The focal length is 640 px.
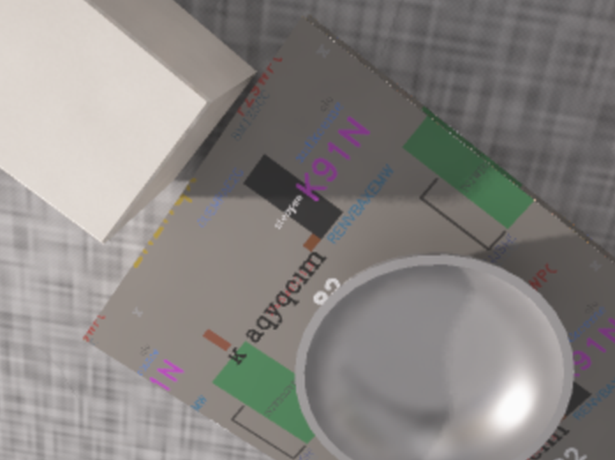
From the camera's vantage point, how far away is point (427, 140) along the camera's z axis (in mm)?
192

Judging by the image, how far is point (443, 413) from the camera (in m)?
0.22

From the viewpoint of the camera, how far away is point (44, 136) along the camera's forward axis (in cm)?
16.0

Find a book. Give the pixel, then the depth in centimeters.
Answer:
(358, 203), 20.2 centimeters

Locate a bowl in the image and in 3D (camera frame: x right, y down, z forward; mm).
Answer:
(434, 370), at (44, 49, 215)

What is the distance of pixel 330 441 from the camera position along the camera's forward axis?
8.11 inches

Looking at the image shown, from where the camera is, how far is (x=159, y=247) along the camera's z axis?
0.21 meters

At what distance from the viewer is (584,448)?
0.737 ft
